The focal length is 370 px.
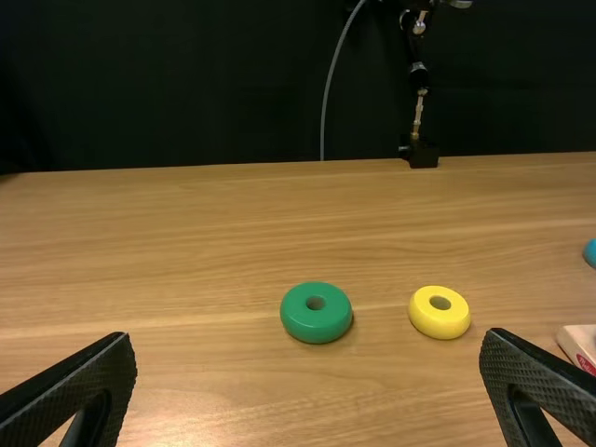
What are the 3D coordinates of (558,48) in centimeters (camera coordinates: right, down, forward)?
(46.7, -31.4, 65.5)

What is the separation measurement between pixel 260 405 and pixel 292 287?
122mm

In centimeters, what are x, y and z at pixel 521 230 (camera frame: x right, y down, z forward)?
(25.9, 1.0, 42.6)

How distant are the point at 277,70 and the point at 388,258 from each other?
1.328 ft

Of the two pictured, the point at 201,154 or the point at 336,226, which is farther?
the point at 201,154

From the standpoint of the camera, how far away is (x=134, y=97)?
0.618 meters

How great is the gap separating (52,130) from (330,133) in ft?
1.622

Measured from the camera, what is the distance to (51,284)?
34.0cm

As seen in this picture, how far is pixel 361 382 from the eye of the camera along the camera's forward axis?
252 millimetres

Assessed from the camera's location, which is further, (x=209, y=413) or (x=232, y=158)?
(x=232, y=158)

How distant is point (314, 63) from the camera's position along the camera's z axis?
62.2 centimetres

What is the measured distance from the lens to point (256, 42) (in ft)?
1.957

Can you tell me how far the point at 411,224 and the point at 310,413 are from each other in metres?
0.267

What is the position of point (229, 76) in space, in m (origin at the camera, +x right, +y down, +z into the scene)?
(-0.122, -0.247, 0.618)

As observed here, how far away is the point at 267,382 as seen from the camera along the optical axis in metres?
0.252

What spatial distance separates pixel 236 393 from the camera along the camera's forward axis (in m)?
0.244

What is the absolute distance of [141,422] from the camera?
0.743 ft

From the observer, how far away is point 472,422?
0.742 ft

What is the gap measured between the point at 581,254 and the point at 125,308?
0.459 meters

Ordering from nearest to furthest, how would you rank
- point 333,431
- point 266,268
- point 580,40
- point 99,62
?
1. point 333,431
2. point 266,268
3. point 99,62
4. point 580,40

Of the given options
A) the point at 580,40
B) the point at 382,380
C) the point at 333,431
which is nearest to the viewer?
the point at 333,431

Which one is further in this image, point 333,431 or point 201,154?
point 201,154

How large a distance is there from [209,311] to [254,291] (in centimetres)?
4.5
